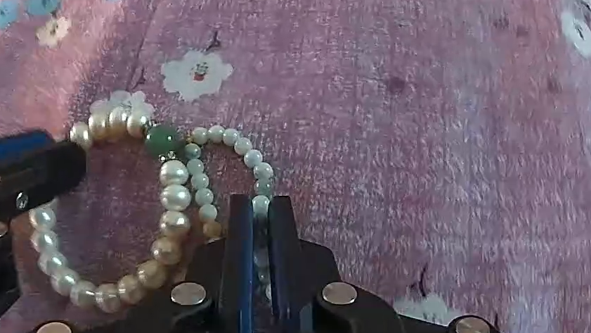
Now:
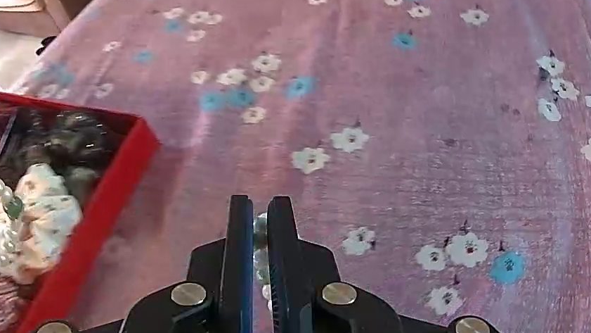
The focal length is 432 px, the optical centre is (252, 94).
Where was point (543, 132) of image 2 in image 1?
[574, 75]
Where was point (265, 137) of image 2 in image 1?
[59, 71]
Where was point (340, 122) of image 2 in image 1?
[183, 41]
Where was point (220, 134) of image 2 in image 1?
[0, 68]
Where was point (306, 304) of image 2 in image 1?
on the gripper
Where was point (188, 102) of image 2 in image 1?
out of view
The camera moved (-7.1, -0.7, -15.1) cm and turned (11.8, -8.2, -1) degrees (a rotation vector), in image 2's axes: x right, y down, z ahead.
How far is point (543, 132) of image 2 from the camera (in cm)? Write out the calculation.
Same point in image 1: (574, 75)
Lens distortion: too large to triangulate
Estimated depth ≈ 26.3 cm
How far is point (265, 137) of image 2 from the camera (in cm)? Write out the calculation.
Same point in image 1: (59, 71)
Lens distortion: too large to triangulate
Estimated depth ≈ 34.1 cm
